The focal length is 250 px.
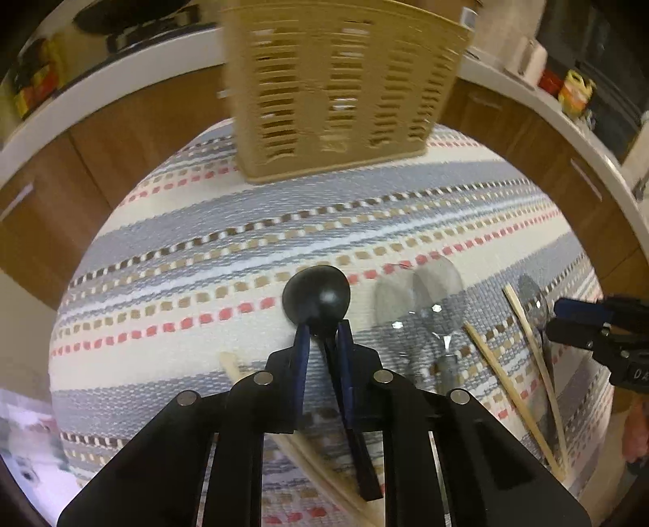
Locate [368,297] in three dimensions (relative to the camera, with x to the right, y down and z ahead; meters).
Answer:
(0.026, 0.017, 0.148)

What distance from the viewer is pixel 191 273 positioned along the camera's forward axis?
14.6 centimetres

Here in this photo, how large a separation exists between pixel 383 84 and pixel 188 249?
178 mm

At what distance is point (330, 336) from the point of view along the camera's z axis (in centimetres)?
12.4

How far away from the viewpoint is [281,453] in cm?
10.2

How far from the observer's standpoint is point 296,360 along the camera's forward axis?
9.1 cm

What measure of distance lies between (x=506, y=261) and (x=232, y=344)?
0.707 ft

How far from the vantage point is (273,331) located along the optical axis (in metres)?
0.134

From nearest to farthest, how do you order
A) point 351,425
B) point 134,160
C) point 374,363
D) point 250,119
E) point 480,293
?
1. point 351,425
2. point 374,363
3. point 250,119
4. point 480,293
5. point 134,160

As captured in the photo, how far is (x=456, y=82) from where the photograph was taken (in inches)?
13.55

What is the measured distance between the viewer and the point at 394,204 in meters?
0.185

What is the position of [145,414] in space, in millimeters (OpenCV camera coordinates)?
(-105, 86, 100)

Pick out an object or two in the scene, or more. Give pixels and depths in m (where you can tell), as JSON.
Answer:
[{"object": "striped cloth", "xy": [203, 251], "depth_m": 0.154}, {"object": "black spoon", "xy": [316, 294], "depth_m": 0.125}, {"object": "white counter", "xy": [101, 93]}, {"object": "beige slatted utensil basket", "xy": [336, 89], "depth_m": 0.133}]

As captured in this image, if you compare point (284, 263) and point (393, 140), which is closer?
point (284, 263)

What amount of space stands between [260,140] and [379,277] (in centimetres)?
12.3

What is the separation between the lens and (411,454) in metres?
0.047

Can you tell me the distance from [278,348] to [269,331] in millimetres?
10

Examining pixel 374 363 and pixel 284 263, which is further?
pixel 284 263
